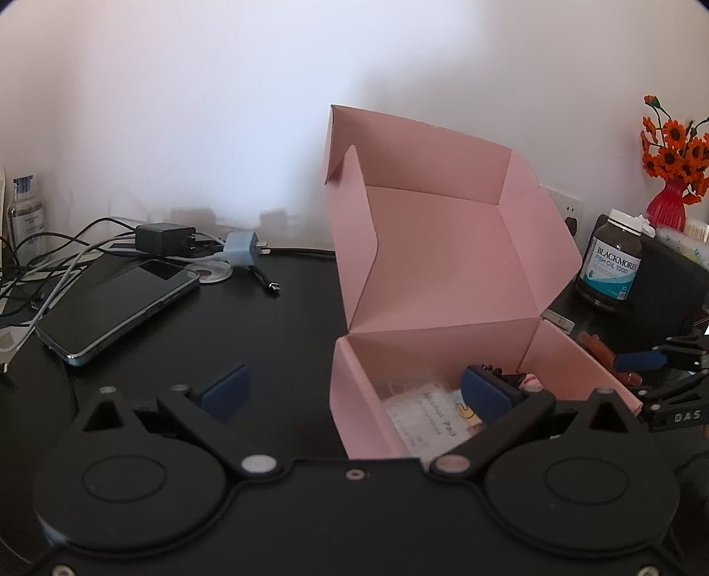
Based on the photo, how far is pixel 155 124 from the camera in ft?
1.128

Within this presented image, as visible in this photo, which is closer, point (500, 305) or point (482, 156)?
point (500, 305)

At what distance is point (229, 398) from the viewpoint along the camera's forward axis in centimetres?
11.0

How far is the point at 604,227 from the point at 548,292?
34.2cm

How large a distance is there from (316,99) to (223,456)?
0.435 metres

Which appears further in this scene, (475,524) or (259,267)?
(259,267)

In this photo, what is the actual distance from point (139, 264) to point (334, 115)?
0.263 m

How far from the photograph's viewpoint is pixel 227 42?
0.318 m

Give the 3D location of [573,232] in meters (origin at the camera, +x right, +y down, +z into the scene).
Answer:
(0.436, -0.113, 0.554)

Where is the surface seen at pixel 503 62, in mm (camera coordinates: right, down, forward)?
(239, -368, 405)

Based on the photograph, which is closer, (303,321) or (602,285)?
(303,321)

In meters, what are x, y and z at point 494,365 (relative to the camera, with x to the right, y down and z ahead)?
(0.109, 0.060, 0.241)

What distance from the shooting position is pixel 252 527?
42mm

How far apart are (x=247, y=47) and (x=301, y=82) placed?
9.2 centimetres

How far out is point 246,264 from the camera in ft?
1.161

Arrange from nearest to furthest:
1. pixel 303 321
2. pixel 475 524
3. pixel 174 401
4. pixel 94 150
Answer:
pixel 475 524 < pixel 174 401 < pixel 303 321 < pixel 94 150

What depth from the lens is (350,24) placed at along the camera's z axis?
34.2 cm

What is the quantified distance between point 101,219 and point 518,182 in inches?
20.73

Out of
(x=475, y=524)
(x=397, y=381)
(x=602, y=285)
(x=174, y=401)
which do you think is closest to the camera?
(x=475, y=524)

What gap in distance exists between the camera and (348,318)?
17.9 centimetres

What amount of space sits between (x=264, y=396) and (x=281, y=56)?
1.320 ft

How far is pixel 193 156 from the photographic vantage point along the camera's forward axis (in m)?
0.379

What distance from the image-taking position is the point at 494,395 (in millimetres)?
105
